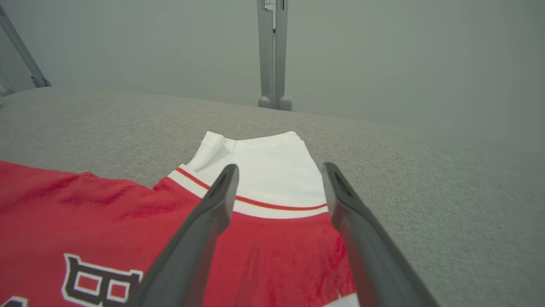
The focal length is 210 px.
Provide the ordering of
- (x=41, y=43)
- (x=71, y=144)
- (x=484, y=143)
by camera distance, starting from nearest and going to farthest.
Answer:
1. (x=71, y=144)
2. (x=484, y=143)
3. (x=41, y=43)

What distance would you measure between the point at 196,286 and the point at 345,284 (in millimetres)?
103

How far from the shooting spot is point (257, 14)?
20.63 inches

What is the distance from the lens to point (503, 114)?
511 millimetres

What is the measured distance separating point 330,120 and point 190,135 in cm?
20.4

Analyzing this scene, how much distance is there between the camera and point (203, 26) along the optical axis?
572 mm

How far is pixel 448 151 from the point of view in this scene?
257 mm

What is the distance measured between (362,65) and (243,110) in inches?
14.99

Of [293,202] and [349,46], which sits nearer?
[293,202]

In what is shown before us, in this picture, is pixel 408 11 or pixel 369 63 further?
pixel 369 63

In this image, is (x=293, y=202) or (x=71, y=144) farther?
(x=71, y=144)

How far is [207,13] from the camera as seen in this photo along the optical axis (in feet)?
1.80

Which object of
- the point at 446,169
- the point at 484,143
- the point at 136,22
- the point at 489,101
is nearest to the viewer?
the point at 446,169

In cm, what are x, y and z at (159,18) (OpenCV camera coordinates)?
(-32.0, -38.3, 58.4)

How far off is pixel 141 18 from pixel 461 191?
32.08 inches

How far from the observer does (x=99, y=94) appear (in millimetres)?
390

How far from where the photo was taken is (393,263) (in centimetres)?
6.0

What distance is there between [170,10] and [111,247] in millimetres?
643

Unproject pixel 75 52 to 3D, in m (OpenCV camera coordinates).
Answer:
(-0.711, -0.364, 0.726)

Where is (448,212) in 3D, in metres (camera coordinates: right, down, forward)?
(0.160, 0.054, 0.183)

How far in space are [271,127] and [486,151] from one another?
28.4 cm

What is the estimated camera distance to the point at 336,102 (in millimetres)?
624

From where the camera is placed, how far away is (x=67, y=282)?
5.18 inches
